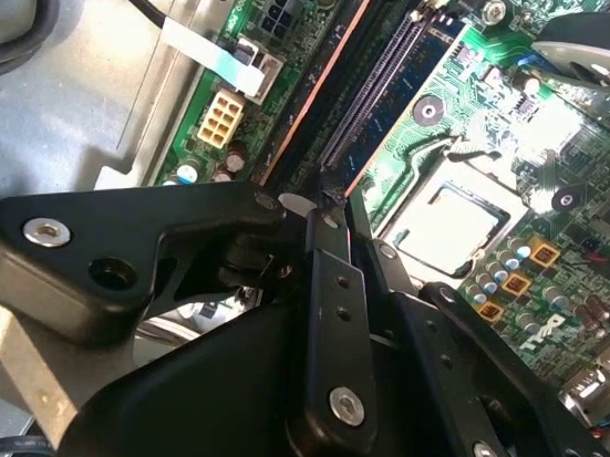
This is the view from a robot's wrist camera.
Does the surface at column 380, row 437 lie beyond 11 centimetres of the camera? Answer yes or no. no
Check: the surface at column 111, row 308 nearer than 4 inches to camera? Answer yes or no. yes
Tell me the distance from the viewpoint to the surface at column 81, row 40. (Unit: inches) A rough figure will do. 7 inches
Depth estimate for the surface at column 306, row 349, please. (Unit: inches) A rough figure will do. 3 inches
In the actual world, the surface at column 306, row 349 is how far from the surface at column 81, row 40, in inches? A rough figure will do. 6 inches
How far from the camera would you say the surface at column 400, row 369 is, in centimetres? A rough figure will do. 9 centimetres
